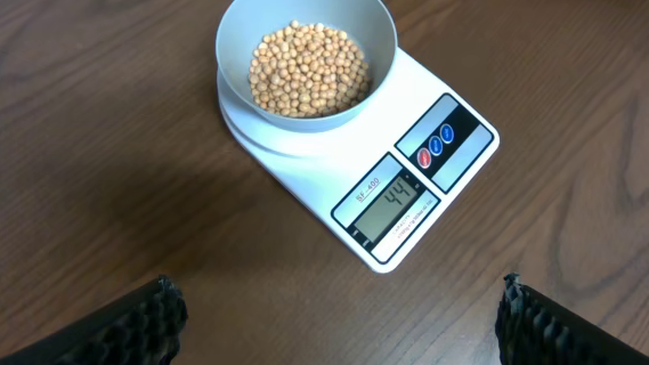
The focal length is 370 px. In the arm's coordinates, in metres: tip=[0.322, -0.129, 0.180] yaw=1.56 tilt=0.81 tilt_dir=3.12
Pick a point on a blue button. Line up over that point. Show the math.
Blue button: at (446, 129)
Spot straight below the gripper: (337, 309)
Offset right in the image ≈ 0.086 m
Offset up in the image ≈ 0.138 m
Image right, in the arm's axes = (cos(yaw), sin(yaw)) = (cos(1.56), sin(1.56)) = (0.011, 1.000)
Image up, in the arm's axes = (-sin(yaw), cos(yaw)) = (-1.000, 0.011)
Move = offset right × image right + offset up × image up = 0.086 × (0.011, 1.000) + 0.138 × (-1.000, 0.011) = (-0.137, 0.088) m
New position = tip + move = (0.322, -0.129) + (-0.137, 0.088) = (0.185, -0.041) m
Length of the move = √((-0.137)² + 0.088²) = 0.163 m
Lined up already (within 0.02 m)? 0.163 ≥ 0.02, so no
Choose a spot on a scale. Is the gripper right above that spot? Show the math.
Scale: at (378, 172)
Spot straight below the gripper: (337, 309)
Offset right in the image ≈ 0.029 m
Offset up in the image ≈ 0.098 m
Image right, in the arm's axes = (cos(yaw), sin(yaw)) = (cos(1.56), sin(1.56)) = (0.011, 1.000)
Image up, in the arm's axes = (-sin(yaw), cos(yaw)) = (-1.000, 0.011)
Move = offset right × image right + offset up × image up = 0.029 × (0.011, 1.000) + 0.098 × (-1.000, 0.011) = (-0.098, 0.030) m
New position = tip + move = (0.322, -0.129) + (-0.098, 0.030) = (0.224, -0.099) m
Length of the move = √((-0.098)² + 0.030²) = 0.102 m
Lined up (within 0.02 m)? 0.102 ≥ 0.02, so no
